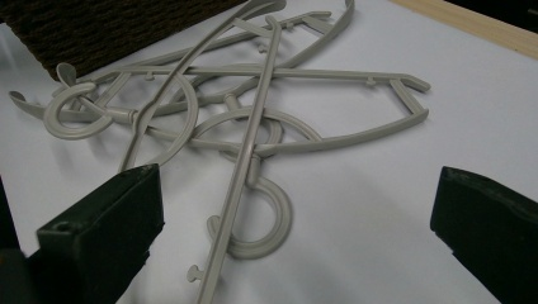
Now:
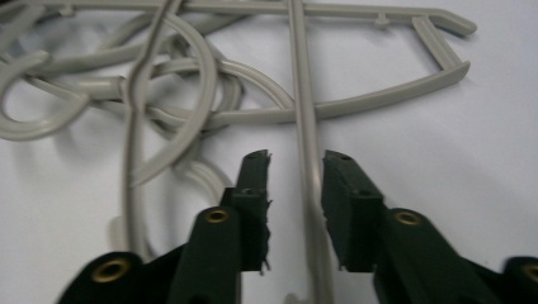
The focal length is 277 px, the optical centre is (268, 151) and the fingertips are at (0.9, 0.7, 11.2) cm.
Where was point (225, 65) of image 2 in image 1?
[269, 113]
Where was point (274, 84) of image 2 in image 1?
[305, 125]
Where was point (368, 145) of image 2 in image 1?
[371, 163]
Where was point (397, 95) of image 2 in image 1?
[386, 130]
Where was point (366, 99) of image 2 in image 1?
[366, 133]
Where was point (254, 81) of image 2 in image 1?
[291, 123]
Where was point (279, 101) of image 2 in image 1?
[311, 137]
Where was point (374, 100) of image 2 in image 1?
[372, 134]
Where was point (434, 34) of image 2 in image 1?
[405, 91]
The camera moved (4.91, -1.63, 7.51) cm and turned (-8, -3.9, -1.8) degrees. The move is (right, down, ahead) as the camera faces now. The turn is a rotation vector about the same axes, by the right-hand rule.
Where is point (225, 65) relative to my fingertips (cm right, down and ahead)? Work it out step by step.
In image 1: (269, 113)
Lens distortion: small
With the camera's turn undone = (269, 113) rotated by (8, 3.9, 1.8) degrees = (290, 73)
Shift in x = 290 − 225 = 65 px
Pixels from centre = 290 − 268 = 22 px
Depth = (focal length × move right − pixels from centre × move ahead) / shift = (277 × 4.91 − 22 × 7.51) / 65 = (1360.07 − 165.22) / 65 = 1194.85 / 65 = 18.4 cm
Right of the camera = (x − centre x) × depth / focal length = (225 − 268) × 18.4 / 277 = -2.9 cm
Down from the camera = (y − centre y) × depth / focal length = (65 − 151) × 18.4 / 277 = -5.7 cm
From the fingertips = (right, down, depth) − fingertips = (-2.9, -5.7, 18.4) − (0.9, 0.7, 11.2) = (-3.8, -6.4, 7.2) cm
Between the fingers? no
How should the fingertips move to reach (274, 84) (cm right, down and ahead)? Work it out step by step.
In image 1: (305, 125)
Lens distortion: small
With the camera's turn undone = (305, 125) rotated by (8, 3.9, 1.8) degrees = (327, 86)
Shift in x = 327 − 274 = 53 px
Pixels from centre = 327 − 268 = 59 px
Depth = (focal length × move right − pixels from centre × move ahead) / shift = (277 × 4.91 − 59 × 7.51) / 53 = (1360.07 − 443.09) / 53 = 916.98 / 53 = 17.3 cm
Right of the camera = (x − centre x) × depth / focal length = (274 − 268) × 17.3 / 277 = 0.4 cm
Down from the camera = (y − centre y) × depth / focal length = (84 − 151) × 17.3 / 277 = -4.2 cm
From the fingertips = (right, down, depth) − fingertips = (0.4, -4.2, 17.3) − (0.9, 0.7, 11.2) = (-0.5, -4.9, 6.1) cm
Between the fingers? no
